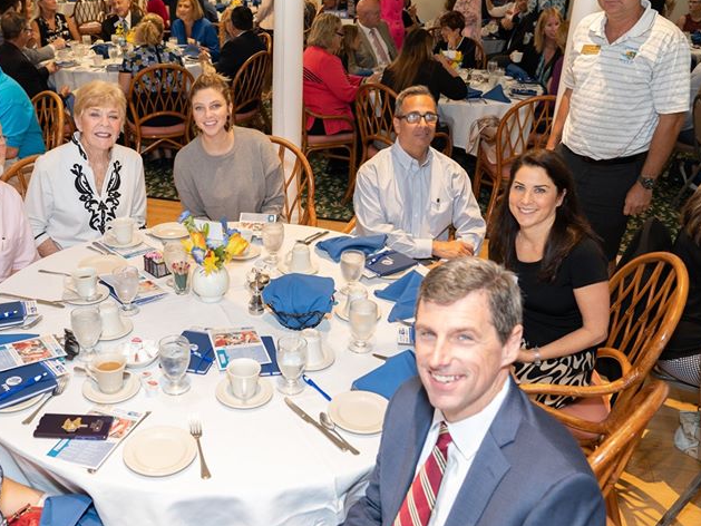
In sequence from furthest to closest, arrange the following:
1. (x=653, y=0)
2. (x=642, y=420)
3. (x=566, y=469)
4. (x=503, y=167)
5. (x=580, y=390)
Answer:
(x=653, y=0) → (x=503, y=167) → (x=580, y=390) → (x=642, y=420) → (x=566, y=469)

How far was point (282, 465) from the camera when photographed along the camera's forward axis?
1621 millimetres

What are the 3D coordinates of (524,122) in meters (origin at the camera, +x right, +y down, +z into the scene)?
(1.20, -0.98, 4.95)

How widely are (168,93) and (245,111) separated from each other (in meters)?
0.87

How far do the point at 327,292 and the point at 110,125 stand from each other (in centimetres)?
149

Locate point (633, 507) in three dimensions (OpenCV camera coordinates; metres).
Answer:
(1.11, 0.97, 2.88)

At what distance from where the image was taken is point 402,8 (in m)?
8.10

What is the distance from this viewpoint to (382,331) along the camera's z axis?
2236mm

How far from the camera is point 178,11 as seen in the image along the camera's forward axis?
23.4 feet

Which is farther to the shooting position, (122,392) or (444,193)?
(444,193)

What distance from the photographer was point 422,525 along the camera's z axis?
55.9 inches

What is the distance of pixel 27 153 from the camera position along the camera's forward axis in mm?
3933

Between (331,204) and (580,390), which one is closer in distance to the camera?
(580,390)

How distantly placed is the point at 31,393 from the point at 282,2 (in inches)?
147

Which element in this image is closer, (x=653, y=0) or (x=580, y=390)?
(x=580, y=390)

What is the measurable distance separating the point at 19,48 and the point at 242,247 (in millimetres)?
3524

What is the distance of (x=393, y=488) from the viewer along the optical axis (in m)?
1.50

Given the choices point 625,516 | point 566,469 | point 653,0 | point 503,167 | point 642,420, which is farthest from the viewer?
point 653,0

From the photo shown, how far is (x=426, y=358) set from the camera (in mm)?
1364

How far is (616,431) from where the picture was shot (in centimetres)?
169

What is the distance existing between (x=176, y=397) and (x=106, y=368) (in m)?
0.20

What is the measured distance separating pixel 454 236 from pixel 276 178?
3.09ft

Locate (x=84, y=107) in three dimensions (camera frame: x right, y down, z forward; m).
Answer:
(-1.19, -0.70, 3.00)
